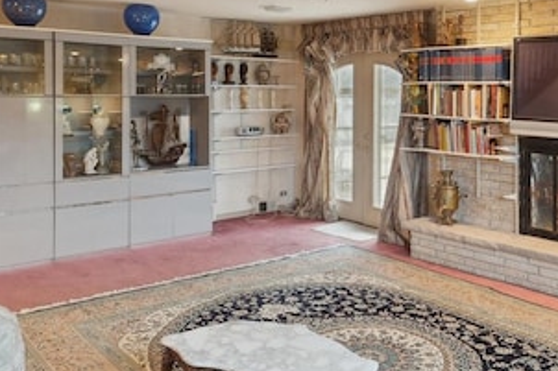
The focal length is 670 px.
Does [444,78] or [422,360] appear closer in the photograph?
[422,360]

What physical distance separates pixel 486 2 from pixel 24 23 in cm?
411

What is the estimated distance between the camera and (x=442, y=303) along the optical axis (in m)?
4.89

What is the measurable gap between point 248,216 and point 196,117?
149 centimetres

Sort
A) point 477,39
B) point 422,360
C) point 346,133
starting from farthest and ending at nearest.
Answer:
point 346,133, point 477,39, point 422,360

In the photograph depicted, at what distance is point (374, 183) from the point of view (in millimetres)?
7936

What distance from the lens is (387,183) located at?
24.5 feet

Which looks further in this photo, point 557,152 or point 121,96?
point 121,96

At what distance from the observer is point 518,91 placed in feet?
18.4

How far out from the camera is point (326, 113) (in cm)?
829

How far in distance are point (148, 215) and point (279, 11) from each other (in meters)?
2.53

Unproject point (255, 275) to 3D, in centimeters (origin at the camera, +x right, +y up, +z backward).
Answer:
(-18, -78, -581)

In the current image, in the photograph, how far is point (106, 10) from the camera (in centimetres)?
730

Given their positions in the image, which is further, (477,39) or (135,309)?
(477,39)

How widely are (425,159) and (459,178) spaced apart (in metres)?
0.51

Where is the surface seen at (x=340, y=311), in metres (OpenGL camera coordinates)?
(0.45, -0.90, -4.78)

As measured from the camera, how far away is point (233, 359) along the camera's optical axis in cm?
284

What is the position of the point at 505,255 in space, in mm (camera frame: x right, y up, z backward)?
(1926, -593, -5506)

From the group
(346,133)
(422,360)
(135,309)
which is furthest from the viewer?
(346,133)

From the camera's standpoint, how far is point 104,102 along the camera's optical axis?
712 cm

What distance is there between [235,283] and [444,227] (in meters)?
2.05

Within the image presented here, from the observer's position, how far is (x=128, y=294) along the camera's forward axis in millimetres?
5413

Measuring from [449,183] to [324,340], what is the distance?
373 cm
